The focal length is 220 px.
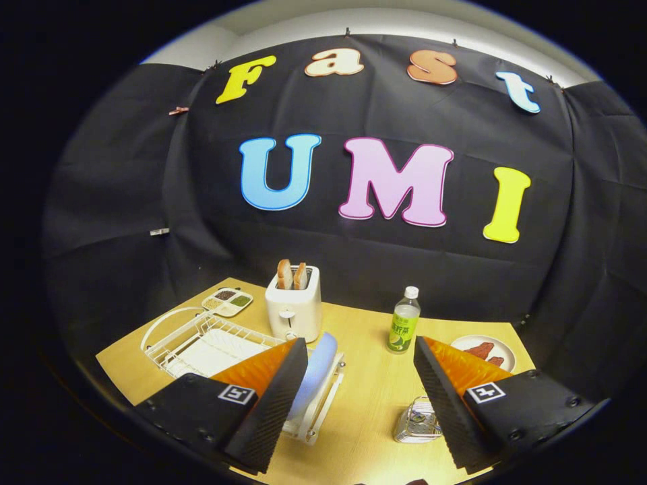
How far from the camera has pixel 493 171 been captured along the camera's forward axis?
53.1 centimetres

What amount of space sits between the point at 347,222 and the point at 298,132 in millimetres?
408

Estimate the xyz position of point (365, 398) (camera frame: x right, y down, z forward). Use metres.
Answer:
(0.066, 0.362, 0.334)

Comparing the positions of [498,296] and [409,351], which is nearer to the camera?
[409,351]

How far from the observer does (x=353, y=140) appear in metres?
0.631

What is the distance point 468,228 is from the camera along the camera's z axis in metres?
0.601

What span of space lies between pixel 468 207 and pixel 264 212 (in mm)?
701

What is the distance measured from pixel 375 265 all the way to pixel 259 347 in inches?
18.25

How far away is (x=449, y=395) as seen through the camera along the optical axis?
0.191 feet

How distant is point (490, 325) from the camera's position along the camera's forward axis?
1.693 feet

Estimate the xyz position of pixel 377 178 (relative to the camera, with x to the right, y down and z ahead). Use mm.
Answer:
(158, -230, 641)

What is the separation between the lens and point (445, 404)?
58mm

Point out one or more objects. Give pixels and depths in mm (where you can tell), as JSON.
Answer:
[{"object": "small wire basket", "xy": [417, 421]}, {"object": "white divided tray", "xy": [228, 301], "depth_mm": 687}, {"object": "light blue plate", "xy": [319, 367]}, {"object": "white wire dish rack", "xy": [197, 340]}, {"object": "white toaster", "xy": [294, 306], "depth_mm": 473}]

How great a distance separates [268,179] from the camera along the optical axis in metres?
0.751

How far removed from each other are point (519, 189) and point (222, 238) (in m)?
1.176

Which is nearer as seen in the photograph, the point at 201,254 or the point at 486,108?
the point at 486,108

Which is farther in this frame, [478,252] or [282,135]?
[282,135]

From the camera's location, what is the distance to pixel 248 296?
2.386ft
